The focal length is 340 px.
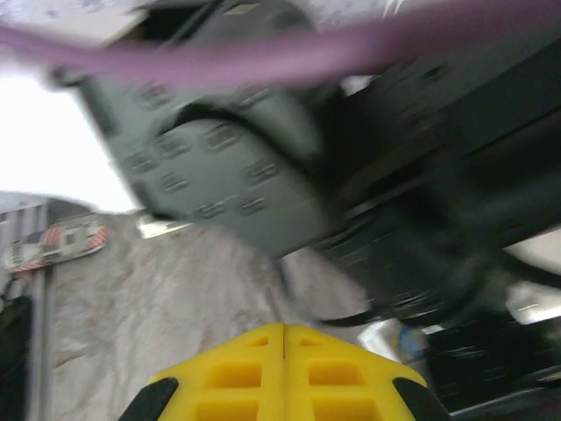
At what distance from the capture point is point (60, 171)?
0.375 feet

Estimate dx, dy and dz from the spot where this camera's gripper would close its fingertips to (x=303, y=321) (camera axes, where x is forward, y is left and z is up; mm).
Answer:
(452, -34, -141)

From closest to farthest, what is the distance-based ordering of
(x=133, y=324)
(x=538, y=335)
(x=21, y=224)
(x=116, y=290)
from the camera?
(x=538, y=335)
(x=133, y=324)
(x=116, y=290)
(x=21, y=224)

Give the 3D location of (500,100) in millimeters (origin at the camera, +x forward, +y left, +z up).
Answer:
(88, -57, 29)

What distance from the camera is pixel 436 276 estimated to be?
0.13 m

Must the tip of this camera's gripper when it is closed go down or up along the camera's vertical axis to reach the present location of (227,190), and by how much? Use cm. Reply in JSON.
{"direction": "up", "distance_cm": 4.1}

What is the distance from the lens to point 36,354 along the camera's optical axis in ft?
1.60

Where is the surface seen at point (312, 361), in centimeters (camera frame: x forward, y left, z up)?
(7.0, -0.6, -3.1)

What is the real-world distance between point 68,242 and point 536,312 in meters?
0.65

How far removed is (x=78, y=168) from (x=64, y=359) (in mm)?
503

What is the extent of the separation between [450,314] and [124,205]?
13.9 cm

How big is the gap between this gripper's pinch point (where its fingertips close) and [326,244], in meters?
0.04

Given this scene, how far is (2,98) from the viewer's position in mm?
99

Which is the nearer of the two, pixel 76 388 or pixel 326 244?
pixel 326 244

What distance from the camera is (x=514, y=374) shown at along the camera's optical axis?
15.3 centimetres

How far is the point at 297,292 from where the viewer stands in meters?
0.58

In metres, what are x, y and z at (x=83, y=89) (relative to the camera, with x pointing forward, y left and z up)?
(0.090, 0.052, 0.032)

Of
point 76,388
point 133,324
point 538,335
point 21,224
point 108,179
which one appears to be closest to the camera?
point 108,179

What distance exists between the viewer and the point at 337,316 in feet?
1.82

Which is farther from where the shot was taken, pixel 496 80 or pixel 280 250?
pixel 280 250

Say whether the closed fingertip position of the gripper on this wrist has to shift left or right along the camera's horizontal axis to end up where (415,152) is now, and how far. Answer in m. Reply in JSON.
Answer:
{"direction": "right", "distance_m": 0.037}

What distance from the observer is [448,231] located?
0.400 feet

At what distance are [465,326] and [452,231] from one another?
0.215 feet

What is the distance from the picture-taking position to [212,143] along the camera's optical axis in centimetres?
8.9

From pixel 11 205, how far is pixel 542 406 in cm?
82.7

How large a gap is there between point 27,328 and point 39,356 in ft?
0.18

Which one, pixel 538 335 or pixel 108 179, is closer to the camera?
pixel 108 179
